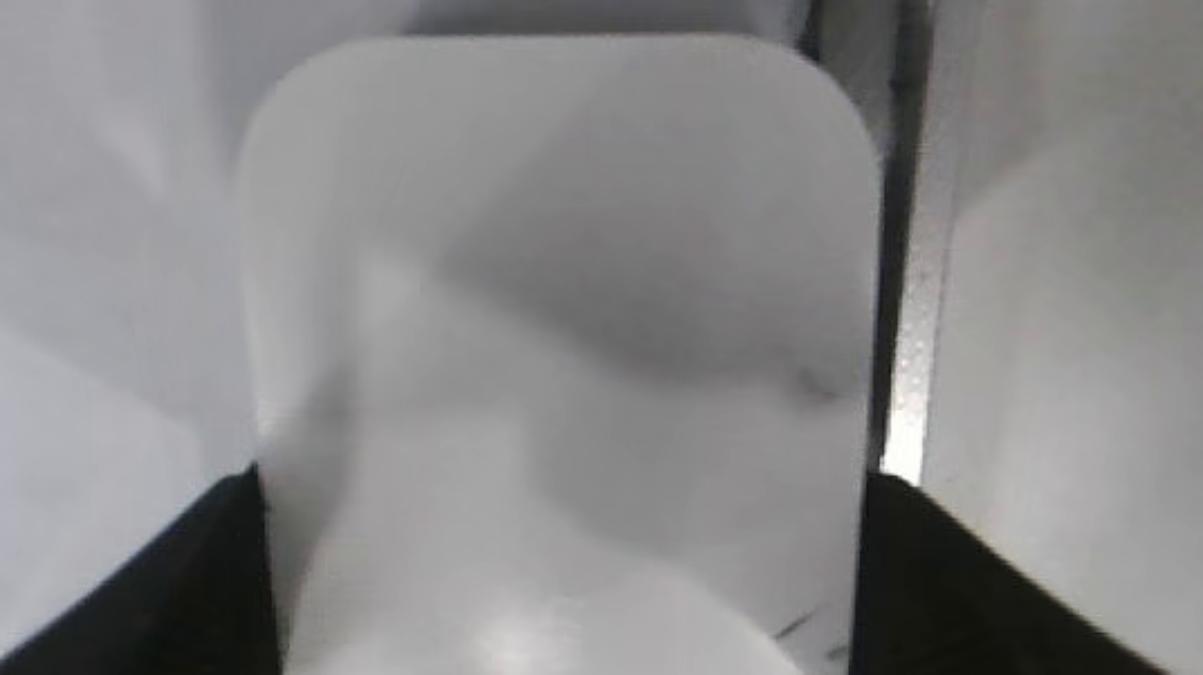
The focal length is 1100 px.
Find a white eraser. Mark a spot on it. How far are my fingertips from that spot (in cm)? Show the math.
Where the fingertips would meet: at (558, 545), depth ~ 12.1 cm
White eraser: at (564, 382), depth ~ 10.5 cm
Ahead = object depth - fingertip depth = 10.5 - 12.1 = -1.6 cm
Right of the fingertips ~ 0.1 cm
Down from the fingertips ~ -1.9 cm
Total distance = sqrt(ahead**2 + right**2 + down**2) = sqrt((-1.6)**2 + 0.1**2 + (-1.9)**2) = 2.5 cm
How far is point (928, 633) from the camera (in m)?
0.10
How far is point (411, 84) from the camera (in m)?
0.10
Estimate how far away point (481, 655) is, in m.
0.12
